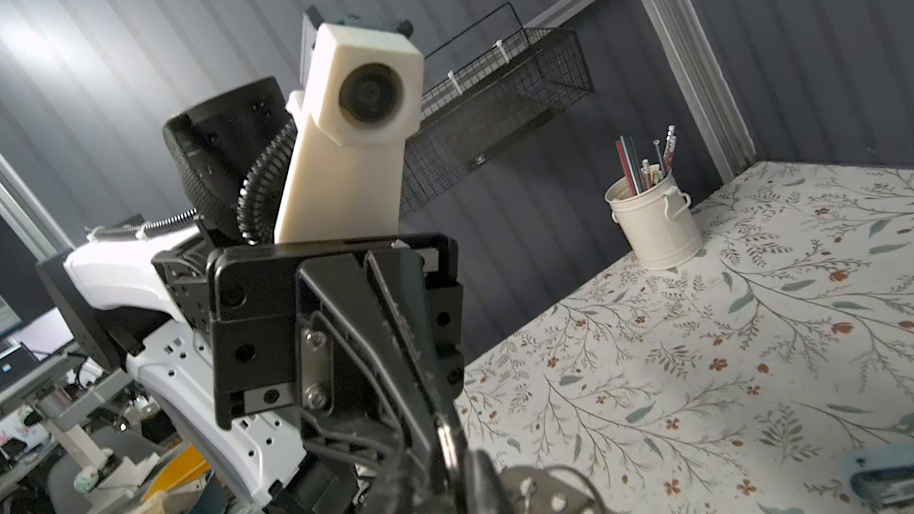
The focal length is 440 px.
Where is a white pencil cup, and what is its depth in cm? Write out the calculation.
Position in the image: (653, 218)
Opposite edges: (645, 191), (672, 267)
Apparent size = √((672 − 645)² + (267 − 191)²) = 81 px
Real size ≈ 11.4 cm
Depth = focal length × real size / apparent size = 440 × 11.4 / 81 = 61.9 cm
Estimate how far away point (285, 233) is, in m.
0.17
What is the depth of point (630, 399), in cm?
47.1
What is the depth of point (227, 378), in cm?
15.6
